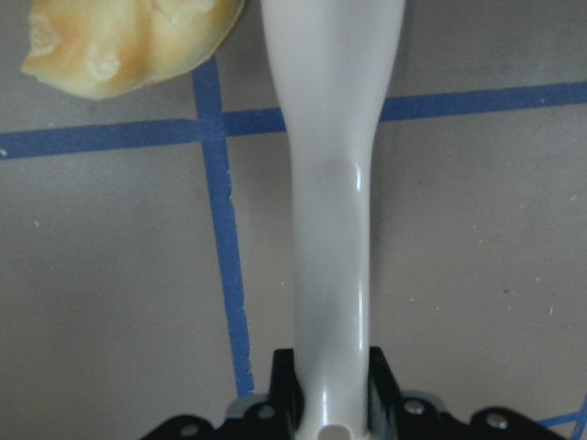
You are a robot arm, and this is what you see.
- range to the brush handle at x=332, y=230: 4.8 inches
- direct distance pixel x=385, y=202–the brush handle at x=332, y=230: 3.4 inches
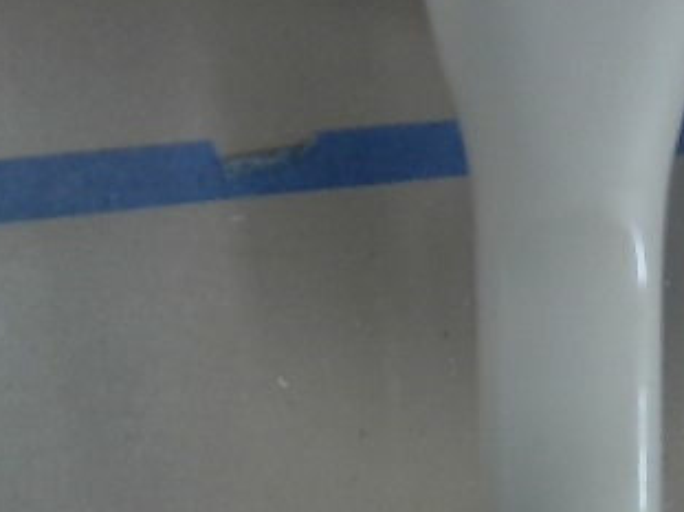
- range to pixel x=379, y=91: 6.8 inches
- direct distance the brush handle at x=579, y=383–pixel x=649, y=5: 1.7 inches
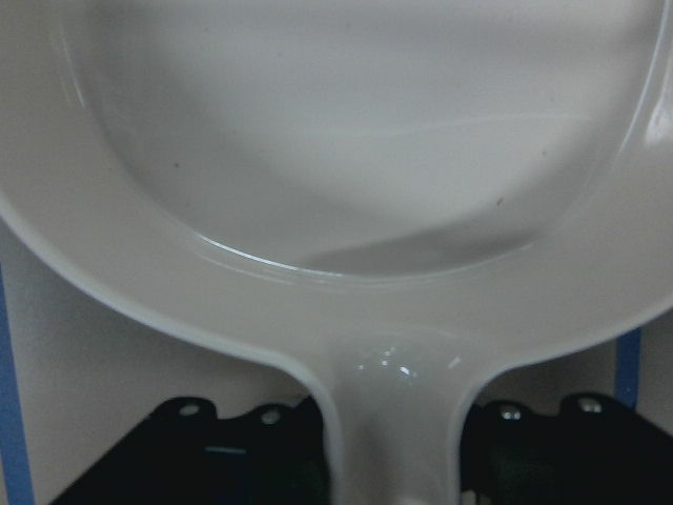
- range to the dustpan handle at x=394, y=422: 5.0 inches
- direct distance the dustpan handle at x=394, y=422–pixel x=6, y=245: 5.9 inches
